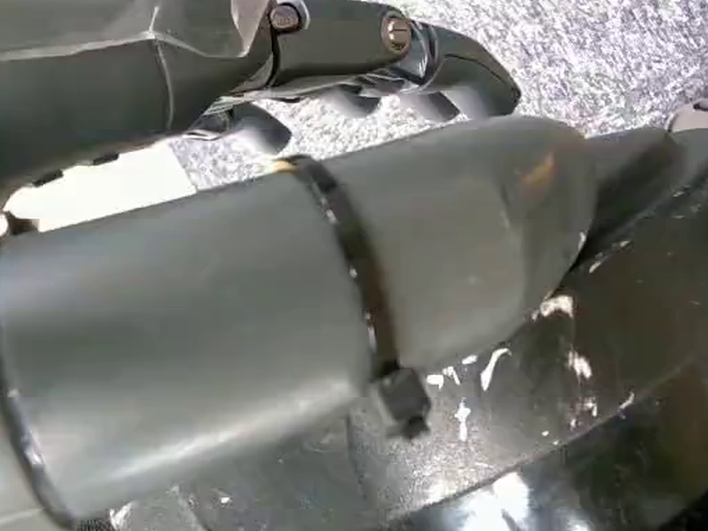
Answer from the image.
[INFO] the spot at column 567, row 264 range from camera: 63 millimetres.
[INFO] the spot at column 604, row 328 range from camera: 63 millimetres.
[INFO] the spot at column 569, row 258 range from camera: 63 millimetres.
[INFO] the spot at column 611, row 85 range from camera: 675 millimetres.
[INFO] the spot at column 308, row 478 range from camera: 68 millimetres.
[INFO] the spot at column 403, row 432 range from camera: 63 millimetres.
